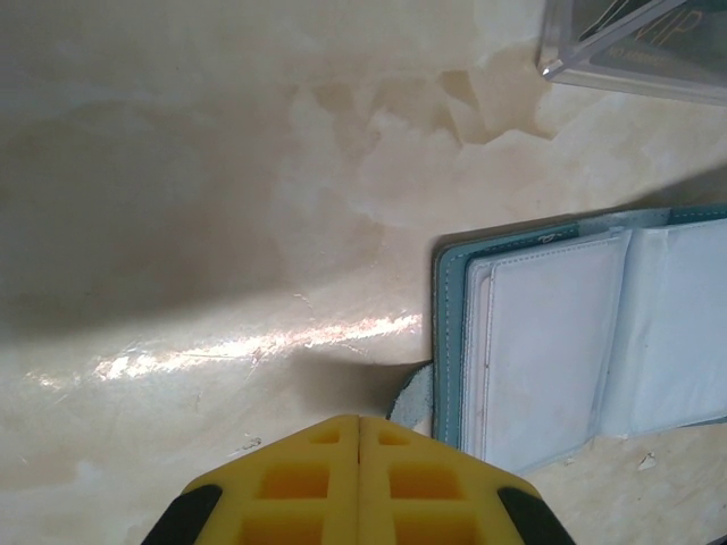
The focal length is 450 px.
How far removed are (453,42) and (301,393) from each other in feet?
0.359

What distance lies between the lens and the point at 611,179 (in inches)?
6.26

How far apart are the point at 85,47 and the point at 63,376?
0.076 meters

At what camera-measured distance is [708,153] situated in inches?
6.88

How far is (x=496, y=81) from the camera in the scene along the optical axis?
129 mm

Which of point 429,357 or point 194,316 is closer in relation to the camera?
point 194,316

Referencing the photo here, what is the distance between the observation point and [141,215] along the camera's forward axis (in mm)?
104

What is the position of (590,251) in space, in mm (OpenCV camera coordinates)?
(80, -8, 151)

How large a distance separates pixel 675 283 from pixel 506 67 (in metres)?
0.106

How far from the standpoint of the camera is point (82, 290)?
104 millimetres

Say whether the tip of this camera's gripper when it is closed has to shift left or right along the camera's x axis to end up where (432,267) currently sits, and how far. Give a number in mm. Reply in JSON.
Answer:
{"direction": "right", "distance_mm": 23}

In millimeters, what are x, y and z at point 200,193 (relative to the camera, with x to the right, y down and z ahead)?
(-38, -20, 108)

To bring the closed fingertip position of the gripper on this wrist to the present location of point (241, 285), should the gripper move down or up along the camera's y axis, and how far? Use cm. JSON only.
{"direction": "up", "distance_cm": 3.2}

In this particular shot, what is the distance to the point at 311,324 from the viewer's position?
131 millimetres

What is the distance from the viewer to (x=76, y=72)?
91 millimetres

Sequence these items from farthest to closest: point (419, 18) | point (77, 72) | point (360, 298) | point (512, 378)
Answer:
1. point (512, 378)
2. point (360, 298)
3. point (419, 18)
4. point (77, 72)

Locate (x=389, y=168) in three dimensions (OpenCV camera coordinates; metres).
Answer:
(0.009, -0.030, 0.124)

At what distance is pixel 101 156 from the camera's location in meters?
0.097

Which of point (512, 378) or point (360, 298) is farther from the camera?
point (512, 378)

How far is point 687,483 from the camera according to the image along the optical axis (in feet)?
0.860

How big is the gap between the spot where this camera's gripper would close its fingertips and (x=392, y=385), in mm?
58

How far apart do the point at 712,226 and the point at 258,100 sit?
166 mm

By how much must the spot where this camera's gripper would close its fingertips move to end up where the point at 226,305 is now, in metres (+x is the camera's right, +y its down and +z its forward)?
(-0.035, -0.026, 0.025)

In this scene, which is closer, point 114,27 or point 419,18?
point 114,27

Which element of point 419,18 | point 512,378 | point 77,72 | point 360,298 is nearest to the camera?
point 77,72

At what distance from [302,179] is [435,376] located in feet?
0.261

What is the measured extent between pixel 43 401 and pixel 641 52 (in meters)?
0.203
